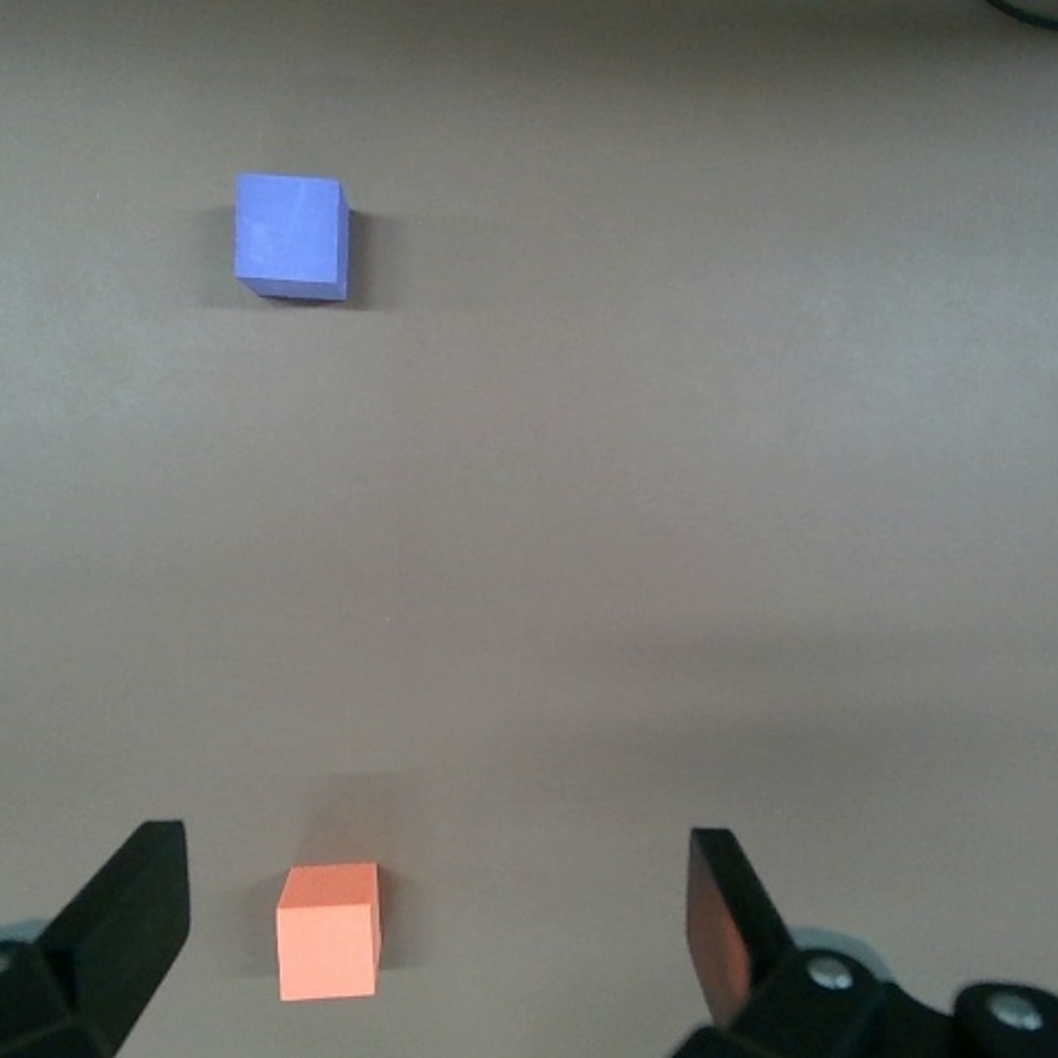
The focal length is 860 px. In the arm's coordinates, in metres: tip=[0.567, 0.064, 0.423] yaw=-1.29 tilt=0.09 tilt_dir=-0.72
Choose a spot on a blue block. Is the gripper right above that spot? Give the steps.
Blue block: at (292, 219)
Where the gripper would land: (435, 577)
Error right in the image ≈ -0.080 m
Error up in the image ≈ 0.220 m
Image right, in the arm's axes = (cos(yaw), sin(yaw)) = (cos(-1.29), sin(-1.29)) = (0.277, -0.961)
Image up, in the arm's axes = (-sin(yaw), cos(yaw)) = (0.961, 0.277)
Move = error right * image right + error up * image up = -0.080 * (0.277, -0.961) + 0.220 * (0.961, 0.277) = (0.189, 0.138) m
Goal = tip + move = (0.567, 0.064) + (0.189, 0.138) = (0.756, 0.202) m
Distance to move = sqrt(0.189^2 + 0.138^2) = 0.234 m
Lined up (within 0.02 m)? 0.234 >= 0.02, so no
